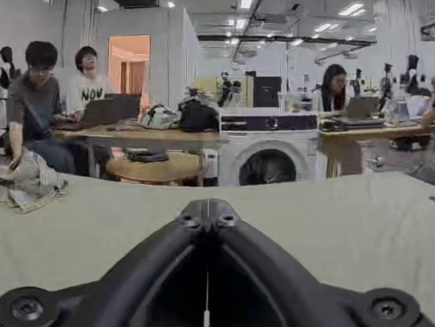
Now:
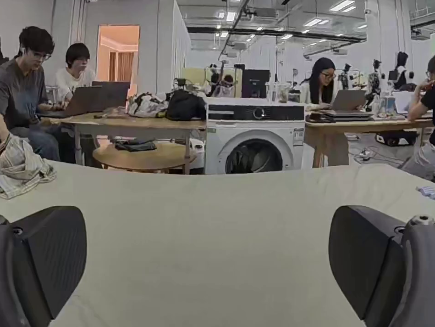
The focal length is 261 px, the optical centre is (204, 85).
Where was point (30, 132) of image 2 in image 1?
[44, 145]
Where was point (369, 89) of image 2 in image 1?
[381, 93]
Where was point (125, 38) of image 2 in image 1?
[136, 48]
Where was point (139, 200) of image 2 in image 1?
[155, 214]
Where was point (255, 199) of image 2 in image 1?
[270, 211]
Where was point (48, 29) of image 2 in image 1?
[58, 42]
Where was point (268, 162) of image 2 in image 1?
[281, 170]
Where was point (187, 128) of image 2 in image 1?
[200, 140]
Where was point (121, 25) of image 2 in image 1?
[132, 35]
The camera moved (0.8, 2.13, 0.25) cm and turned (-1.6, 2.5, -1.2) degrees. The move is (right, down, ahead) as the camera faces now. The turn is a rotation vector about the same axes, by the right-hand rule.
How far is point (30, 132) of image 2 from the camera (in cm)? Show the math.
In image 1: (44, 145)
Lens distortion: too large to triangulate
Estimated depth ≈ 137.5 cm
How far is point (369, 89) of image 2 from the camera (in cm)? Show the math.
In image 1: (381, 93)
Lens distortion: too large to triangulate
Estimated depth ≈ 481.2 cm
